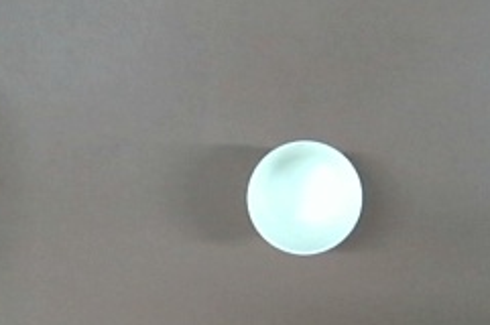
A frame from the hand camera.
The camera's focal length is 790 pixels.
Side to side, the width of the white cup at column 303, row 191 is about 8.0 cm.
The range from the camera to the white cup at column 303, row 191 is 57.8 cm.
